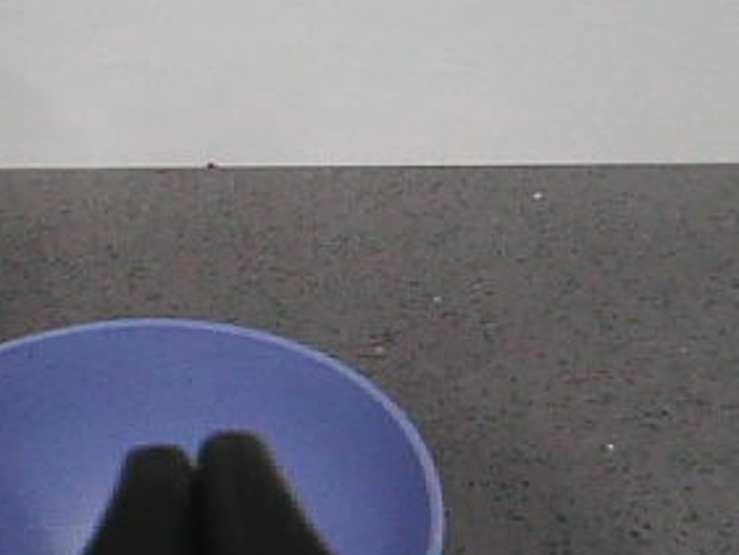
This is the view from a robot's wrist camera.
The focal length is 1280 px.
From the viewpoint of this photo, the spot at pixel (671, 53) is 0.578 metres away.
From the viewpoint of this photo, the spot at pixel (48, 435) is 0.354 metres away.
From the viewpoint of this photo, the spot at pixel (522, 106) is 0.590 metres away.
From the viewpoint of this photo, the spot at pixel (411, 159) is 0.604 metres away.
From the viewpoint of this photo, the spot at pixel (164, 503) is 0.099 metres away.
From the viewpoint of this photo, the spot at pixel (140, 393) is 0.362 metres away.
